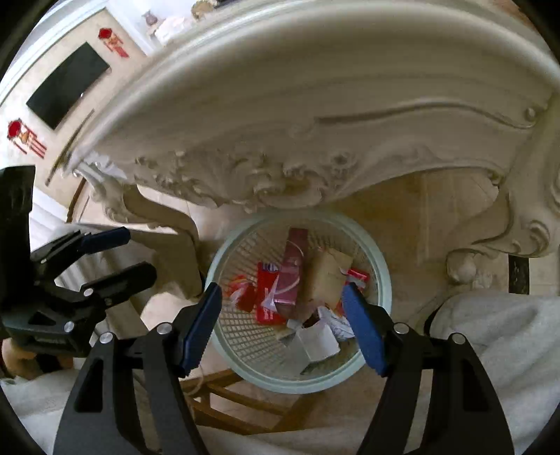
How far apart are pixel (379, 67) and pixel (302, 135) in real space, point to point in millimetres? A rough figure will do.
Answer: 76 mm
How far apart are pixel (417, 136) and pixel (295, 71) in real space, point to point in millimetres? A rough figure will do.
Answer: 100 mm
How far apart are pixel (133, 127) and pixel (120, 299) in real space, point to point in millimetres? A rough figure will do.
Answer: 113 mm
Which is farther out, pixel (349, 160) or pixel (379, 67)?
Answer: Pixel (349, 160)
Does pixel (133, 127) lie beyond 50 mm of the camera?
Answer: Yep
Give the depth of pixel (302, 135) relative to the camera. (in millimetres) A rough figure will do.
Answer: 138 mm
